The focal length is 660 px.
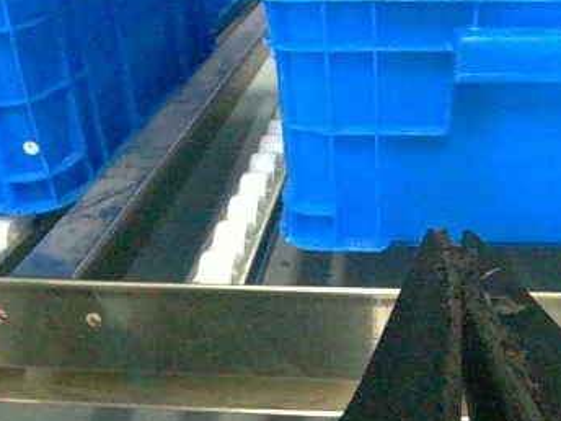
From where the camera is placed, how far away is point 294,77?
0.355 metres

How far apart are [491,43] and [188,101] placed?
14.54 inches

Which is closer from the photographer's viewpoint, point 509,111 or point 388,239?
point 509,111

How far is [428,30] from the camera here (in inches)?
12.76

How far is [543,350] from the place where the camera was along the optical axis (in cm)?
7.3

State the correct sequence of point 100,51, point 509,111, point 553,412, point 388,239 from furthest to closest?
point 100,51 → point 388,239 → point 509,111 → point 553,412

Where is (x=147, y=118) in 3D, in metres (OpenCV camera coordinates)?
(-0.119, -0.085, 0.607)

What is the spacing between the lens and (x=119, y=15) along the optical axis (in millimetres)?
550

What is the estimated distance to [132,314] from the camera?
38.4 centimetres

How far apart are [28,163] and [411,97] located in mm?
273

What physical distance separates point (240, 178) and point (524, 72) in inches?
11.85

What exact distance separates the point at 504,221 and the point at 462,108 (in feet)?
0.262

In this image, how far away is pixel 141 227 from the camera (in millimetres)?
471

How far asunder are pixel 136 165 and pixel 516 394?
46.2 centimetres

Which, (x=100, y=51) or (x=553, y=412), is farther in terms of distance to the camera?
(x=100, y=51)

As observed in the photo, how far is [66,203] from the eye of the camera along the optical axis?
1.592 ft

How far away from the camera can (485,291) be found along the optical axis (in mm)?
82

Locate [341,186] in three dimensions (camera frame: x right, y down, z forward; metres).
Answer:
(0.036, -0.014, 0.386)

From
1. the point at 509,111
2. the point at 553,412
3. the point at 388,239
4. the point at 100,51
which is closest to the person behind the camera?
the point at 553,412

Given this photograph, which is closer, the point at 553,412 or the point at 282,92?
the point at 553,412

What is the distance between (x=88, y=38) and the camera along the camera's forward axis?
1.644 ft

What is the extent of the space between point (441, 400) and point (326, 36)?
11.48 inches

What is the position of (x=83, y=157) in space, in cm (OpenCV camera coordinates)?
(-14.4, -4.0, 50.1)
